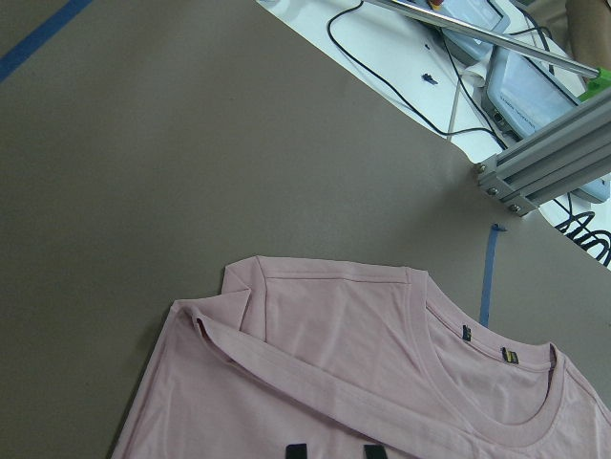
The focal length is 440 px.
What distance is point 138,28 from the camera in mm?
326

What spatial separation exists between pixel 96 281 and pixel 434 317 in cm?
25.3

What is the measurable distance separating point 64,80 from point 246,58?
0.470ft

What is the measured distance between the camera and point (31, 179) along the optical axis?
9.86 inches

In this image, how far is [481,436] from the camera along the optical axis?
33.9 centimetres

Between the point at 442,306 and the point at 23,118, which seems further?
the point at 442,306

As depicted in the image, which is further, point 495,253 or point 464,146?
point 464,146

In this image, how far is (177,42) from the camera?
33.8cm

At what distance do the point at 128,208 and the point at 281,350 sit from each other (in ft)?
0.43

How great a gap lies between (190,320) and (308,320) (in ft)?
0.27

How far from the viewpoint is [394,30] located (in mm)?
692

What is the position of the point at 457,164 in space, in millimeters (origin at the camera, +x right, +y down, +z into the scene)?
(156, -69, 457)

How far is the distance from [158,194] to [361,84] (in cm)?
23.9

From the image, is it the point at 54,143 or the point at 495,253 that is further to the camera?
the point at 495,253

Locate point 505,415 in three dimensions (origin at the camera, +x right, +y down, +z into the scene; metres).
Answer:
(0.161, 0.148, 0.359)

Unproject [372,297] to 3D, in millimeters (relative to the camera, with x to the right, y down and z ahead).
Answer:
(51, 50, 338)

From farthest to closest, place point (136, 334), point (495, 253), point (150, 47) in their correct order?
point (495, 253) → point (150, 47) → point (136, 334)

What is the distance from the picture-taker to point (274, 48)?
0.39 metres

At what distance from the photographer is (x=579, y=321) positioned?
0.46 m

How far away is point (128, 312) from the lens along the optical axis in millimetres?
249

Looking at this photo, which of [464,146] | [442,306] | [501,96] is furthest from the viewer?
[501,96]

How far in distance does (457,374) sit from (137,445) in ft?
0.79

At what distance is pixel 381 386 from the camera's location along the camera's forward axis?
1.021ft
